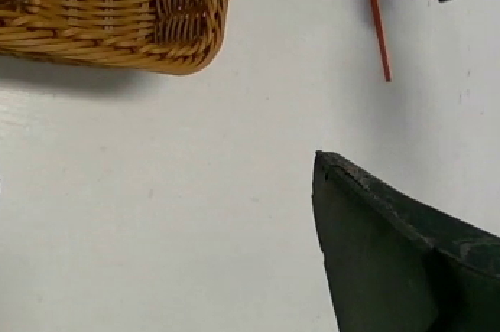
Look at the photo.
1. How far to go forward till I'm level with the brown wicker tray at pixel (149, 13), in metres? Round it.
0.20 metres.
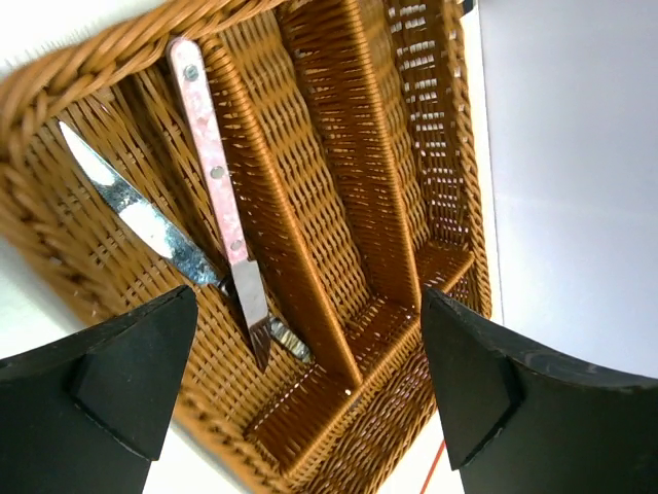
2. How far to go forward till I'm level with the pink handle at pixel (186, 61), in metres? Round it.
0.08 metres.
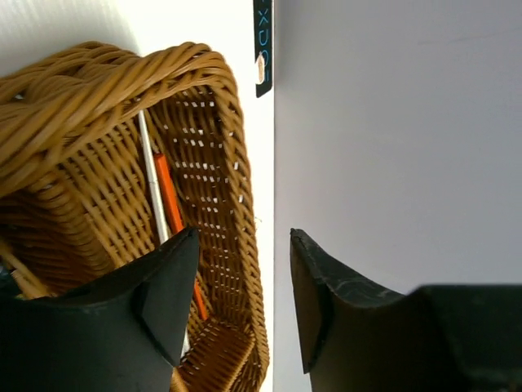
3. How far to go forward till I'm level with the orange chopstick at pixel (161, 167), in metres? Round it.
0.06 metres.
